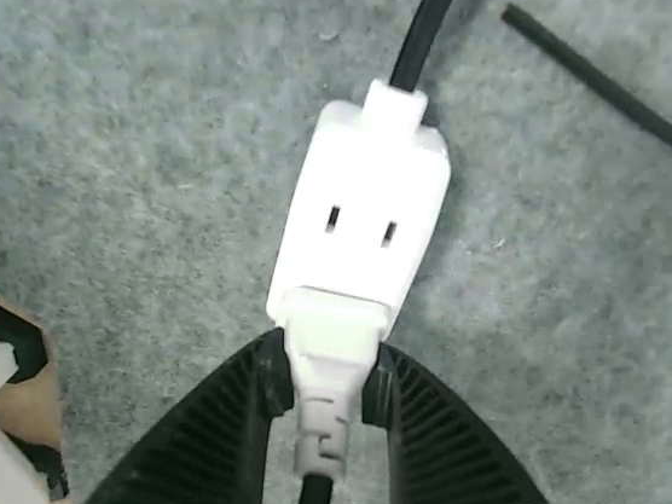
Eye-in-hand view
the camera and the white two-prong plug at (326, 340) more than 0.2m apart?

no

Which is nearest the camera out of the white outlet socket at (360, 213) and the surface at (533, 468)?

white outlet socket at (360, 213)

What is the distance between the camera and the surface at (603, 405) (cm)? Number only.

14.4

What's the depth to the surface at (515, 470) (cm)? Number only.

8.4

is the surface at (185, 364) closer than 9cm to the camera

no

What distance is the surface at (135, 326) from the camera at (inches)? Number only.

6.1

